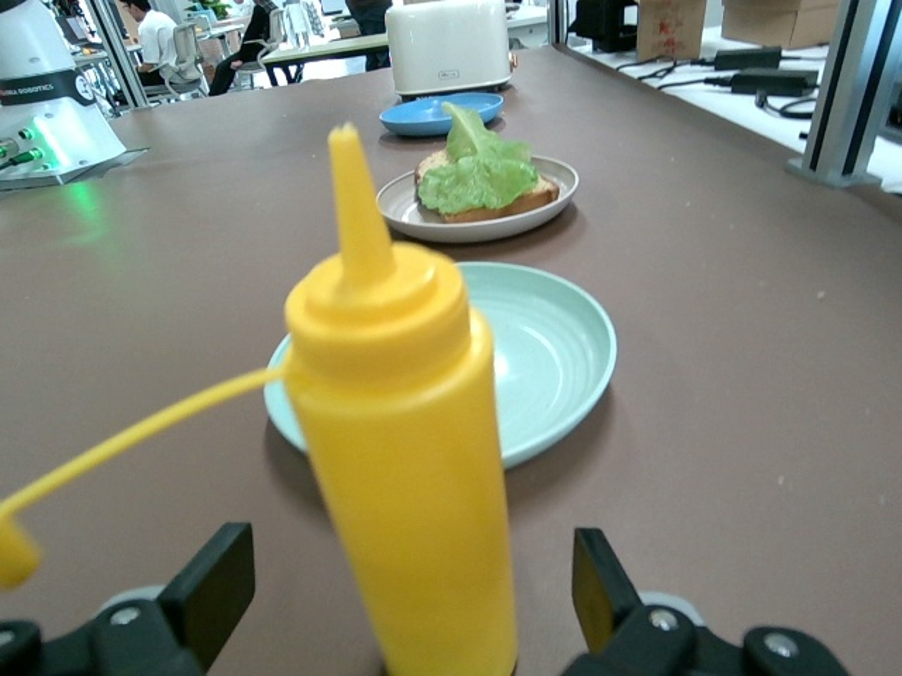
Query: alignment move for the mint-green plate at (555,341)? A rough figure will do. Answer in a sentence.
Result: Relative to where the gripper currently aims, the mint-green plate at (555,341) lies 3 inches right and 2 inches up.
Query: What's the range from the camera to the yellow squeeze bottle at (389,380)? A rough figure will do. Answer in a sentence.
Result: The distance between the camera and the yellow squeeze bottle at (389,380) comes out to 4 inches.
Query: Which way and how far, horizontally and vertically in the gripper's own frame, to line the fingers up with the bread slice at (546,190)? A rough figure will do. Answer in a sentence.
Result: The sideways and vertical offset from the gripper's axis to the bread slice at (546,190) is 4 inches right and 6 inches up.
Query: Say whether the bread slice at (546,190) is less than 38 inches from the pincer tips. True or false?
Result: True
